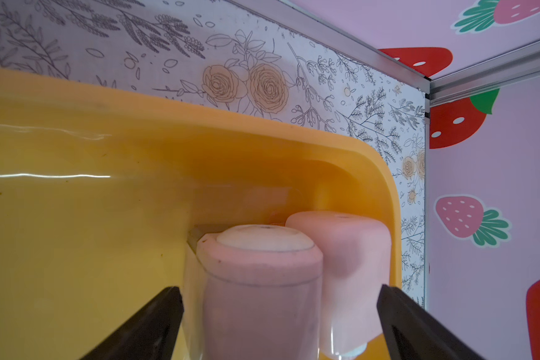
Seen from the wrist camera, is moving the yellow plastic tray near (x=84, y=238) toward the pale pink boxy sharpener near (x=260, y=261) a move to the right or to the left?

Right.

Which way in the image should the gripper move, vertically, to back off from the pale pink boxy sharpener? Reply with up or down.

Down.

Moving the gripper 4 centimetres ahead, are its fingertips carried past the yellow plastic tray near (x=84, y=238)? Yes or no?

Yes.

